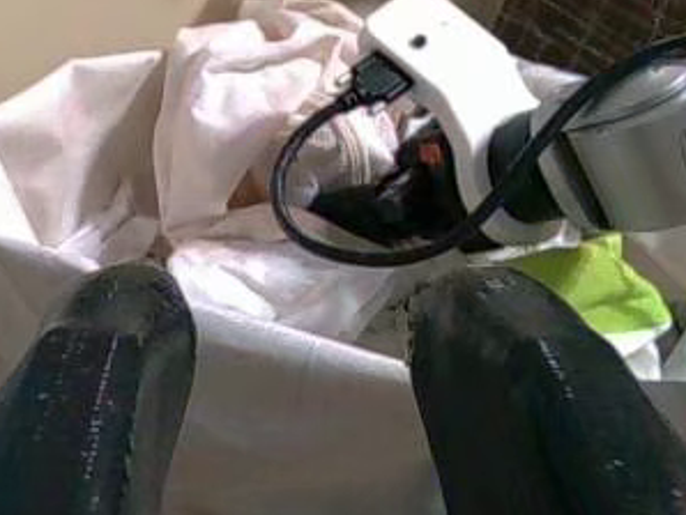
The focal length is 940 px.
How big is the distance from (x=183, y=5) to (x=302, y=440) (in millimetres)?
398

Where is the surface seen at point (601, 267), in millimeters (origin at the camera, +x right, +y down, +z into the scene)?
(108, 4, 415)

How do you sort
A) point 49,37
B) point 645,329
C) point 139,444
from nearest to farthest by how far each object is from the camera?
point 139,444 < point 645,329 < point 49,37

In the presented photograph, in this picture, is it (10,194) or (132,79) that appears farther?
(132,79)

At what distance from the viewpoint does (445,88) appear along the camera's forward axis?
391mm

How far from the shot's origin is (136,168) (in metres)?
0.501

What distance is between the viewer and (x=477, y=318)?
89 mm

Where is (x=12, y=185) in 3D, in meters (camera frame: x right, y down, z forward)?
(-0.149, -0.033, 0.408)

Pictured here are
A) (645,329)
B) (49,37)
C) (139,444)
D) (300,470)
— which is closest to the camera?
(139,444)

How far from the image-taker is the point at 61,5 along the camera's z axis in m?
0.570

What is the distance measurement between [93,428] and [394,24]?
1.159 feet

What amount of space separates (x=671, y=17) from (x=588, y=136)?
0.339 meters

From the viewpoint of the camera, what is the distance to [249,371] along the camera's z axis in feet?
0.994

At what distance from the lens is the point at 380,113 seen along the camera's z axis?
1.510 feet

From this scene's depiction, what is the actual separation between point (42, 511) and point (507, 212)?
343mm

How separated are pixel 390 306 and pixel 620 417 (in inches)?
14.17

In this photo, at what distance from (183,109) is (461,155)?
0.532 feet

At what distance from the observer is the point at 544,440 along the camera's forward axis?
0.071 metres

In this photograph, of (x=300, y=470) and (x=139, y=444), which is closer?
(x=139, y=444)

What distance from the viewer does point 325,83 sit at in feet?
1.688

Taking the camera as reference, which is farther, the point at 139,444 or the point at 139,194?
the point at 139,194

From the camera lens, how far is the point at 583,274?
0.407m

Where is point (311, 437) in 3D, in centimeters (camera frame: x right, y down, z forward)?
(-1.1, 5.9, 30.8)
